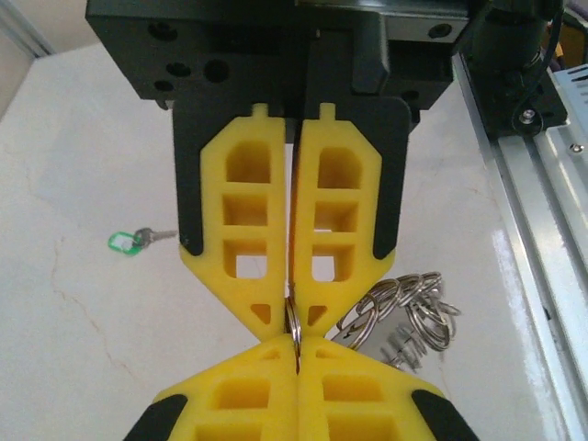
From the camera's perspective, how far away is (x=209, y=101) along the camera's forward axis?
0.085 meters

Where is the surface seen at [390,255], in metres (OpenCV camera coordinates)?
(0.024, 0.009, 0.091)

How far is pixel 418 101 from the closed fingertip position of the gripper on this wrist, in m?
0.088

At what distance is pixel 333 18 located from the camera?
0.084 m

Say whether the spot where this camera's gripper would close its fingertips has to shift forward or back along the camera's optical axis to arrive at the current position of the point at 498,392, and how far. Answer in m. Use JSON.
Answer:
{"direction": "forward", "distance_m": 0.158}

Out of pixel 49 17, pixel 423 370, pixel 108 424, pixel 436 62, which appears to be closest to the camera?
pixel 436 62

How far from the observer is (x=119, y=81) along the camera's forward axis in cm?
56.8

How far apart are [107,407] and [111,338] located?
61mm

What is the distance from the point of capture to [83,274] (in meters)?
0.397

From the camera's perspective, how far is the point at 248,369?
2.85 inches

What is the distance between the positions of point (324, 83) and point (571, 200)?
1.038 ft

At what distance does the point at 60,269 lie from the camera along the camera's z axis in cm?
40.9

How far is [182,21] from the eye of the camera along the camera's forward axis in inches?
3.19

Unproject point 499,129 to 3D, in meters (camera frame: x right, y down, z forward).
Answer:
(0.196, -0.087, 0.343)

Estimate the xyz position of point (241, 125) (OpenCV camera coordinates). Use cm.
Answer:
(-1.3, -2.2, 8.5)

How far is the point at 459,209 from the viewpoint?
324 millimetres

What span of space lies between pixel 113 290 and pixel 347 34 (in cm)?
37.4

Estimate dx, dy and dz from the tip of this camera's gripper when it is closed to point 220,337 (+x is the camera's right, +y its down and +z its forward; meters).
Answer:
(-0.067, 0.070, 0.229)

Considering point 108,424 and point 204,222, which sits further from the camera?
point 108,424

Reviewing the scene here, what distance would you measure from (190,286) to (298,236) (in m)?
0.293

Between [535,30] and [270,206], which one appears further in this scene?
[535,30]

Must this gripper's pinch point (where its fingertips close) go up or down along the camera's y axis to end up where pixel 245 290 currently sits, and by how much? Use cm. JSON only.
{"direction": "up", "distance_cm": 1.7}

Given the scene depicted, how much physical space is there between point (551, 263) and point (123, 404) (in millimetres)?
378

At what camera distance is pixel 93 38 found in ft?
2.312

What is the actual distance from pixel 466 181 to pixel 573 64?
7.16 inches

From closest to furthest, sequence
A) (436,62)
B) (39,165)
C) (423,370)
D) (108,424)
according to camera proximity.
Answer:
(436,62)
(423,370)
(108,424)
(39,165)
